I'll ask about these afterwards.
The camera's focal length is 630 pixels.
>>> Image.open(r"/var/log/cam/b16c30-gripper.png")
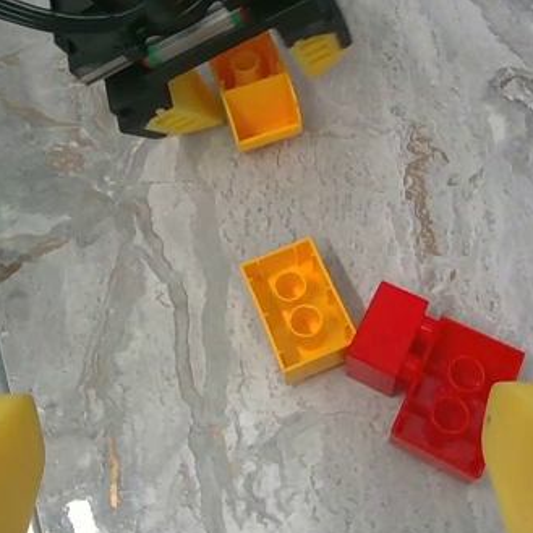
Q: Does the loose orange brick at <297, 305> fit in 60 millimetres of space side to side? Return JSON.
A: {"estimate": true}
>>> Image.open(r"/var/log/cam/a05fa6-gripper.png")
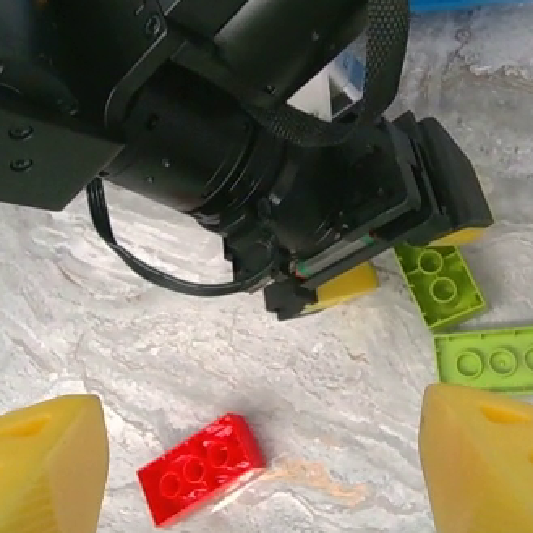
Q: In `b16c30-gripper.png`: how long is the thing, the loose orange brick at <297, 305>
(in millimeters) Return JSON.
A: {"estimate_mm": 50}
